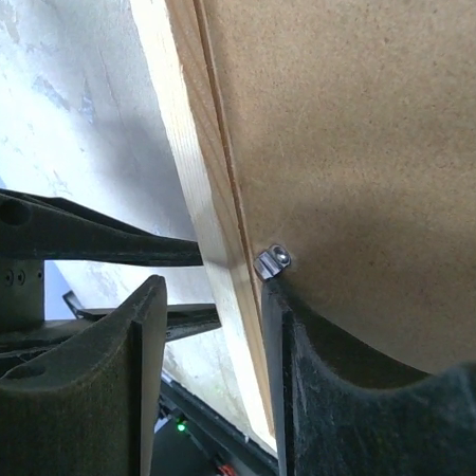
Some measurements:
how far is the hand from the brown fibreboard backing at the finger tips Roughly 3.5 inches.
